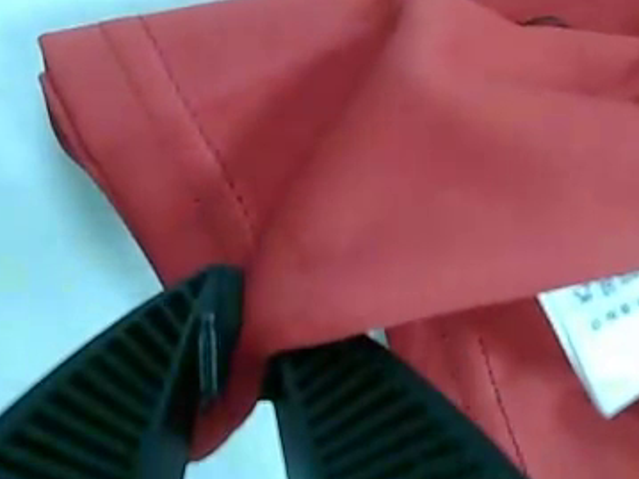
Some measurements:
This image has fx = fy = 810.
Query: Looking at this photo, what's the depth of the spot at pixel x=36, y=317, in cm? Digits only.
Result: 17.8
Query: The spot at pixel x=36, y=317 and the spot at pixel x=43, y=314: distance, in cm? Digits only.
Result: 0.2
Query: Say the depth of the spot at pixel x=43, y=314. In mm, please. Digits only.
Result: 178
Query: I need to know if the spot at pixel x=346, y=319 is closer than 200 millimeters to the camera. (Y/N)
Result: Y
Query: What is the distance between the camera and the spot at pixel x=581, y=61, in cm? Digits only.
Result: 15.8
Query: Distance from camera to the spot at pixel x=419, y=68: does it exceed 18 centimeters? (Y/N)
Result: N
